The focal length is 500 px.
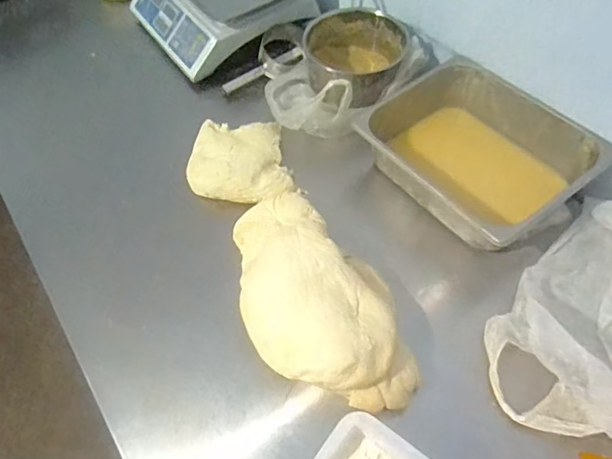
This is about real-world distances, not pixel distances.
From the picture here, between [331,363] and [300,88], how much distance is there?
0.54m

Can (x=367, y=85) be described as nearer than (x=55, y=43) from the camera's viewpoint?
Yes

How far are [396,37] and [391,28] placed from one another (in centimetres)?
2.0

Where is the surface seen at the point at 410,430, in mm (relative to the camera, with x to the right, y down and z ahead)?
(134, 259, 676)

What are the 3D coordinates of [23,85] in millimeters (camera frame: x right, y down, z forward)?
(-630, -320, 1071)

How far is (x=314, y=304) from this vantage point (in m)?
0.68

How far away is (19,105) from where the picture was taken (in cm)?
103.2

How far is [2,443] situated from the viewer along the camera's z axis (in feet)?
4.74

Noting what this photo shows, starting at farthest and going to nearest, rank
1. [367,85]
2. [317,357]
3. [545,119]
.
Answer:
[367,85] > [545,119] > [317,357]

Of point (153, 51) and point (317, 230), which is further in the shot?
point (153, 51)

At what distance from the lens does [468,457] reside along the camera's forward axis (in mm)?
666

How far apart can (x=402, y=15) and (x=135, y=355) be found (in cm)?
79.2

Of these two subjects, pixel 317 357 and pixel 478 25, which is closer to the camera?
pixel 317 357

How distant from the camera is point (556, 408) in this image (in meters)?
0.69

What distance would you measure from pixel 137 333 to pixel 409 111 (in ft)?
1.98

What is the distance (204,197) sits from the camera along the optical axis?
2.850 feet

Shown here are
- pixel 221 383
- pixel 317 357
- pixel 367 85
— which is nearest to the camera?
pixel 317 357

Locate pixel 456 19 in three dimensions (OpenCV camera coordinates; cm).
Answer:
(27.5, -38.5, 92.2)

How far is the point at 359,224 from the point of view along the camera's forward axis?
3.161ft

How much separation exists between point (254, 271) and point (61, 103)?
625mm

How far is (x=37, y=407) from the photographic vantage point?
149.1cm

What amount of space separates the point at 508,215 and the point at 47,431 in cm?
138.4

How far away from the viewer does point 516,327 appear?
71.7 cm
